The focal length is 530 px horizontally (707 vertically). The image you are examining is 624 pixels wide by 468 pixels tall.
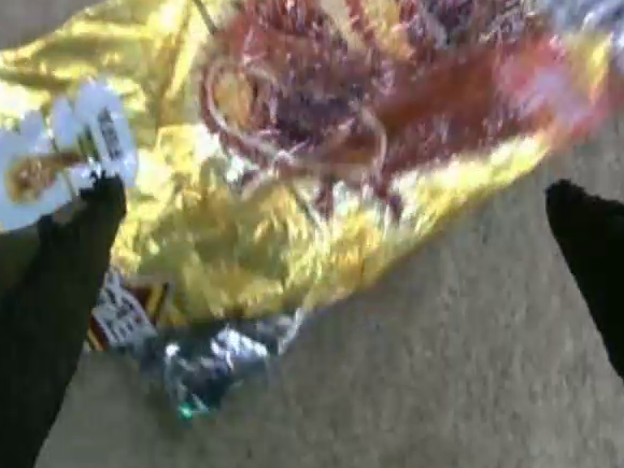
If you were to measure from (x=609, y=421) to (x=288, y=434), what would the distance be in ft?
0.32

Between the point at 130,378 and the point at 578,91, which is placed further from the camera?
the point at 578,91

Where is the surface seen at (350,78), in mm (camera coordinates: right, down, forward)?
(10, -32, 140)

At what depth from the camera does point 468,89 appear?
5.84 inches

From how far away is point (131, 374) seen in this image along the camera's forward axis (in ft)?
0.41

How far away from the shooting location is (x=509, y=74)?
0.501 feet

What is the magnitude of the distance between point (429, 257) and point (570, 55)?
0.07 metres

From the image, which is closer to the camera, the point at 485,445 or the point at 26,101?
the point at 26,101

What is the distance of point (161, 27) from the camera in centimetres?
13.0

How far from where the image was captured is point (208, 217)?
127mm

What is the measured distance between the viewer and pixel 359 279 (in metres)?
0.14

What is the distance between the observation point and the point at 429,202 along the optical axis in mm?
141

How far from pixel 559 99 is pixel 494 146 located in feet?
0.09

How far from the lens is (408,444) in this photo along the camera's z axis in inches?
5.50

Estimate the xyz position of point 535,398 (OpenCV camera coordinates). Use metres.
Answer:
(0.063, 0.035, 0.151)

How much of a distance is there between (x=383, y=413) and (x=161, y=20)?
95mm

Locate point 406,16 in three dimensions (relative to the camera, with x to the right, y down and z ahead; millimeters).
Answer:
(27, -46, 147)

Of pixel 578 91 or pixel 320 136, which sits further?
pixel 578 91

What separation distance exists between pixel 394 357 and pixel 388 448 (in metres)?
0.02

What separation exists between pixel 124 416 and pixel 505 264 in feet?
0.35

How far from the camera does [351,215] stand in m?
0.13
